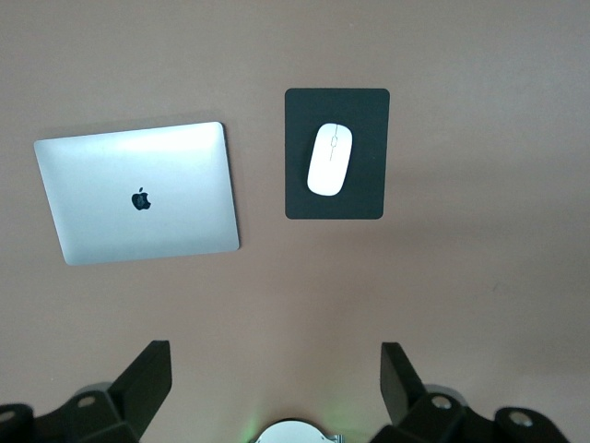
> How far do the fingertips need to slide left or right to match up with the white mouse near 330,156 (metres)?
right: 0.060 metres
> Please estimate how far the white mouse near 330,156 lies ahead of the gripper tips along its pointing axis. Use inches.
around 15.9 inches
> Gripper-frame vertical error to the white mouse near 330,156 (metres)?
up: 0.134 metres
